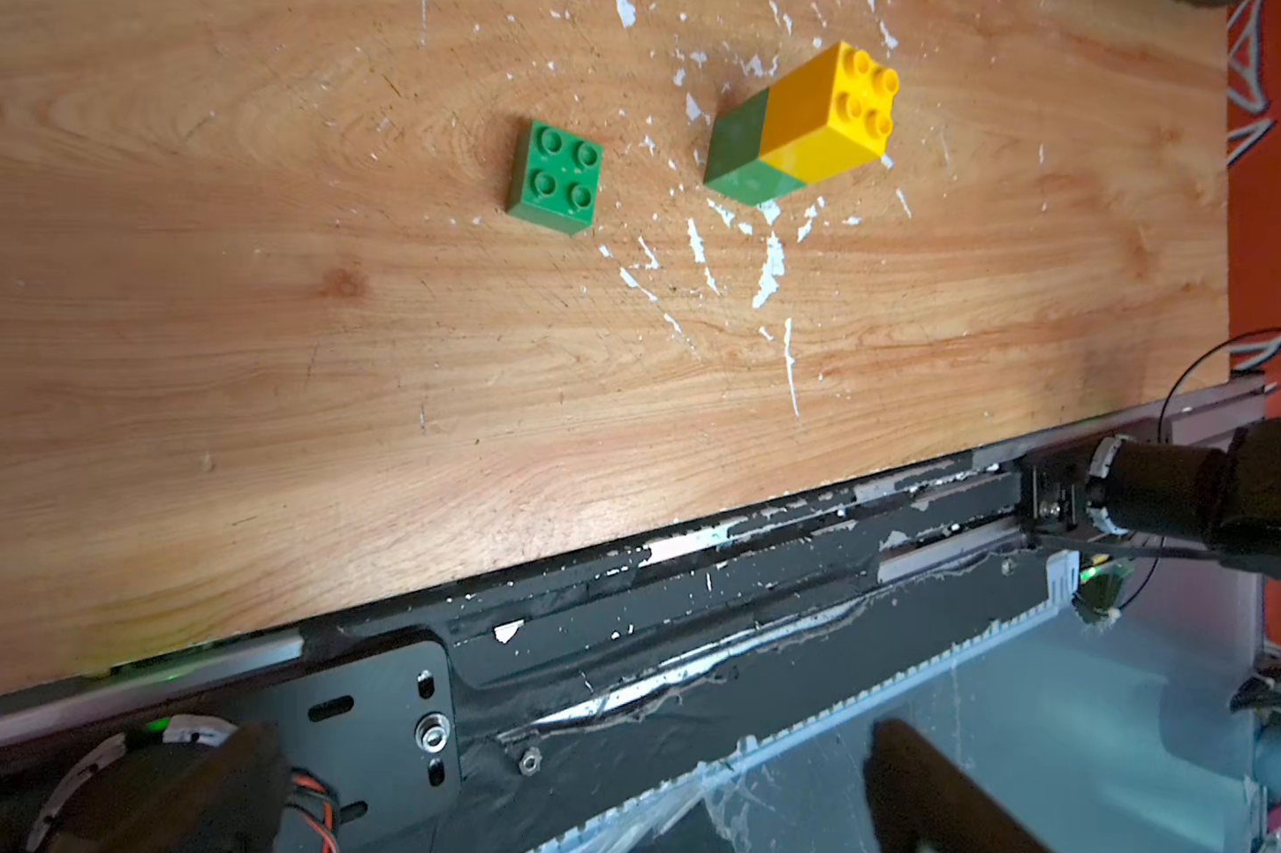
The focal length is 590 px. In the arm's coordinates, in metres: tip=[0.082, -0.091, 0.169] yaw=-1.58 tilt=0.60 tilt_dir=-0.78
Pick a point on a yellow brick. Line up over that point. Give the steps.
Yellow brick: at (829, 104)
Spot straight below the gripper: (401, 531)
Error right in the picture ≈ 0.148 m
Error up in the picture ≈ 0.152 m
Picture right, in the arm's axes = (cos(yaw), sin(yaw)) = (cos(-1.58), sin(-1.58)) = (-0.009, -1.000)
Picture up, in the arm's axes = (-sin(yaw), cos(yaw)) = (1.000, -0.009)
Move = error right × picture right + error up × picture up = 0.148 × (-0.009, -1.000) + 0.152 × (1.000, -0.009) = (0.151, -0.149) m
New position = tip + move = (0.082, -0.091) + (0.151, -0.149) = (0.233, -0.240) m
Length of the move = √(0.151² + (-0.149)²) = 0.212 m
Lined up already (within 0.02 m)? 0.212 ≥ 0.02, so no
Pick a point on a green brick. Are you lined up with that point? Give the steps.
Green brick: at (558, 162)
Spot straight below the gripper: (401, 531)
Error right in the picture ≈ 0.061 m
Error up in the picture ≈ 0.137 m
Picture right, in the arm's axes = (cos(yaw), sin(yaw)) = (cos(-1.58), sin(-1.58)) = (-0.009, -1.000)
Picture up, in the arm's axes = (-sin(yaw), cos(yaw)) = (1.000, -0.009)
Move = error right × picture right + error up × picture up = 0.061 × (-0.009, -1.000) + 0.137 × (1.000, -0.009) = (0.136, -0.062) m
New position = tip + move = (0.082, -0.091) + (0.136, -0.062) = (0.218, -0.153) m
Length of the move = √(0.136² + (-0.062)²) = 0.149 m
Lined up (within 0.02 m)? 0.149 ≥ 0.02, so no
